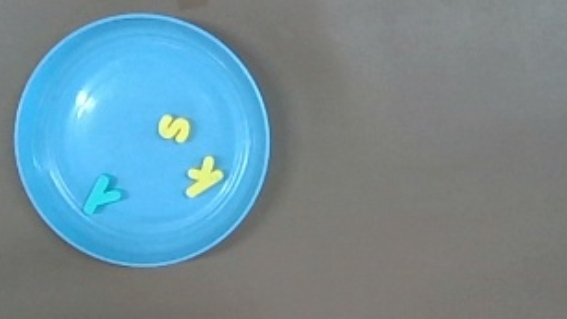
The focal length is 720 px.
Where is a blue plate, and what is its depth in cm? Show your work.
Location: (143, 113)
Edges: (15, 141), (268, 141)
Apparent size = 268 − 15 = 253 px
Actual size ≈ 19.6 cm
Depth = focal length × actual size / apparent size = 720 × 19.6 / 253 = 55.8 cm
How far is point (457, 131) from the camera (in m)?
0.584
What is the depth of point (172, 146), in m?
0.575
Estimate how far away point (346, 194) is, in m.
0.586
